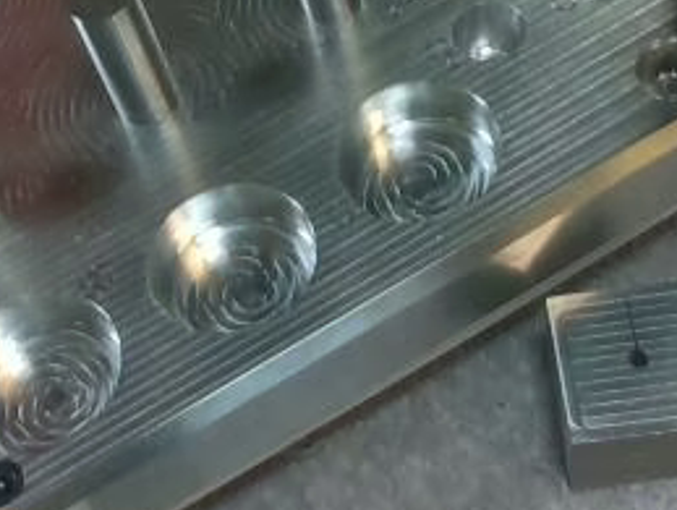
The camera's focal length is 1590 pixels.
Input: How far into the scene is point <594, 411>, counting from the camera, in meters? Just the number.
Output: 0.373
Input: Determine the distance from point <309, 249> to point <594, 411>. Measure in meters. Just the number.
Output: 0.077
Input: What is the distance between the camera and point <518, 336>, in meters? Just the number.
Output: 0.418
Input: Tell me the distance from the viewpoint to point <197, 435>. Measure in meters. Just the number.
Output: 0.363
